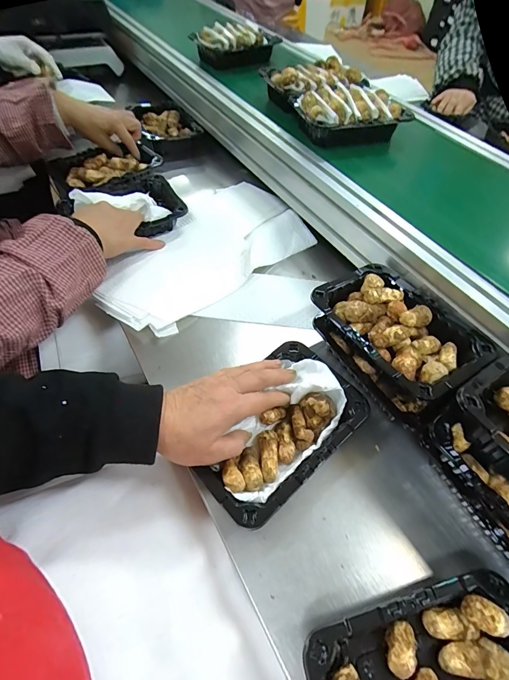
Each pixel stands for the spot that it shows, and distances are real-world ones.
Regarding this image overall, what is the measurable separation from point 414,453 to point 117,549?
33.4 cm

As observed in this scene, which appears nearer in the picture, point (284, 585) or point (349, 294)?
point (284, 585)

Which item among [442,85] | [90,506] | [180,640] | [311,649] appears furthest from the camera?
[442,85]

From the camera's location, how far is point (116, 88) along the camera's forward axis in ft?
2.94

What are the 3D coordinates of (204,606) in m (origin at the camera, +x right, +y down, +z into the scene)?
(-0.048, 0.252, 0.325)

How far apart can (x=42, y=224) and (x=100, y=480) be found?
0.30 metres

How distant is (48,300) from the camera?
395 mm

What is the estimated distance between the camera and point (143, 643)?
29.2 cm

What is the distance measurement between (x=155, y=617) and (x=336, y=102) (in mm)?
717

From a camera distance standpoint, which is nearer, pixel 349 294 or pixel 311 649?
pixel 311 649

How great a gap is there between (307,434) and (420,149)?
24.04 inches

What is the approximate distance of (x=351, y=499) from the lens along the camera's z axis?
14.12 inches

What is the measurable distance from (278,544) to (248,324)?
0.904 feet

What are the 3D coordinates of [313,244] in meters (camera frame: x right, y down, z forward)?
(0.103, -0.167, 0.602)

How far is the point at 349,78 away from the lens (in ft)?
2.12

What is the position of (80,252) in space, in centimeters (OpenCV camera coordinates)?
(-21.2, -10.7, 41.9)

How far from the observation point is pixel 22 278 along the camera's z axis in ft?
1.22

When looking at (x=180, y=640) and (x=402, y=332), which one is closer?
(x=180, y=640)

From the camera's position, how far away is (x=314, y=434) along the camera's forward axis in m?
0.37

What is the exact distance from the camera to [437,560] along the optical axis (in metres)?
0.33

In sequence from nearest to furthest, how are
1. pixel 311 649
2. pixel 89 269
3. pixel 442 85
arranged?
pixel 311 649 < pixel 89 269 < pixel 442 85

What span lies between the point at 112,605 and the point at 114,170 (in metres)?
0.67

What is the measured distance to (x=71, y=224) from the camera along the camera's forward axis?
41.9 cm
